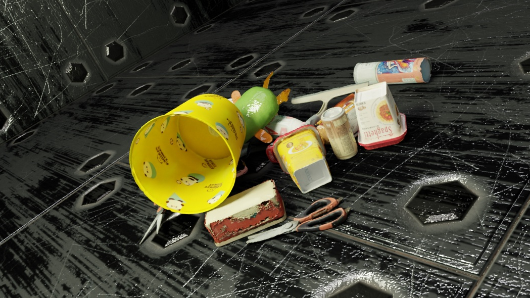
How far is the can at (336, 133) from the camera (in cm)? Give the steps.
Opposite edges: (330, 108), (348, 158)
Real size parallel to the image plane ≈ 12.7 cm
Size in the image = √((348 - 330)² + (158 - 108)²) = 53 px
Focal length ≈ 460 px
Distance = focal length × real size / size in the image = 460 × 12.7 / 53 = 110.2 cm
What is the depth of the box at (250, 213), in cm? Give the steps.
Opposite edges: (206, 228), (281, 196)
Real size parallel to the image plane ≈ 17.6 cm
Size in the image = √((281 - 206)² + (228 - 196)²) = 82 px
Distance = focal length × real size / size in the image = 460 × 17.6 / 82 = 98.7 cm
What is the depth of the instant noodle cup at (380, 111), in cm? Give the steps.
Opposite edges: (381, 82), (381, 147)
Real size parallel to the image plane ≈ 15.3 cm
Size in the image = 147 - 82 = 65 px
Distance = focal length × real size / size in the image = 460 × 15.3 / 65 = 108.3 cm
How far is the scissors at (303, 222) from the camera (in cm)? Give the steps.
Opposite edges: (246, 243), (349, 208)
Real size parallel to the image plane ≈ 22.3 cm
Size in the image = √((349 - 246)² + (243 - 208)²) = 109 px
Distance = focal length × real size / size in the image = 460 × 22.3 / 109 = 94.1 cm
